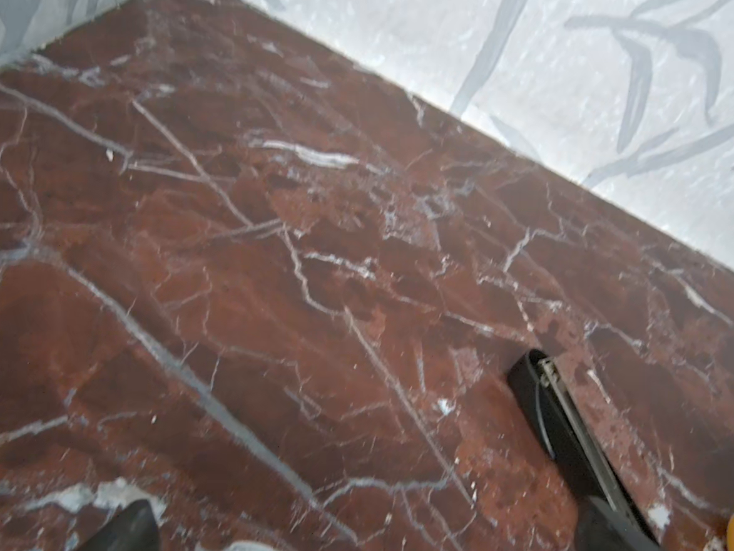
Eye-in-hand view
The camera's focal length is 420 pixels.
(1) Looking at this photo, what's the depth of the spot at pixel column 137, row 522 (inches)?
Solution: 3 inches
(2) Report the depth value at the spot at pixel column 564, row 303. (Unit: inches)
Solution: 15 inches
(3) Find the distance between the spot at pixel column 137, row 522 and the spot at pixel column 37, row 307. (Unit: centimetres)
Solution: 19 centimetres
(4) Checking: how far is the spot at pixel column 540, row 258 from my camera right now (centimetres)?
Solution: 42 centimetres
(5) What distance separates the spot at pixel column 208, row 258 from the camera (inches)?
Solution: 11 inches
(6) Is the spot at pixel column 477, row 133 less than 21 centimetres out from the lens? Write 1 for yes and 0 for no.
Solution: 0
